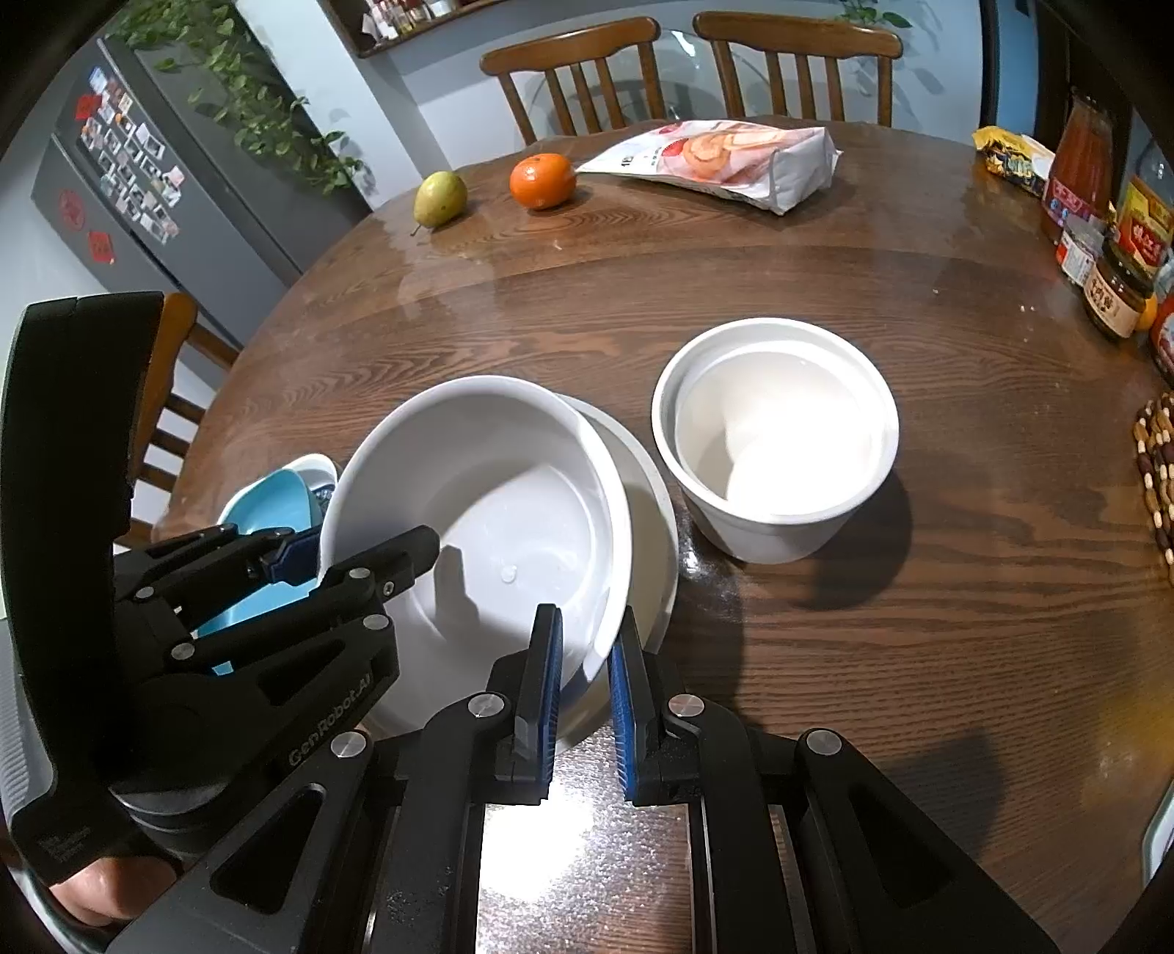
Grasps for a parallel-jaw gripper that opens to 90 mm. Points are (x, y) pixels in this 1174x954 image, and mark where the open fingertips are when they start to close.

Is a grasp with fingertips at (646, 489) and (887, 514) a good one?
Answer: Yes

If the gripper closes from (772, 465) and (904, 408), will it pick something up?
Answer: Yes

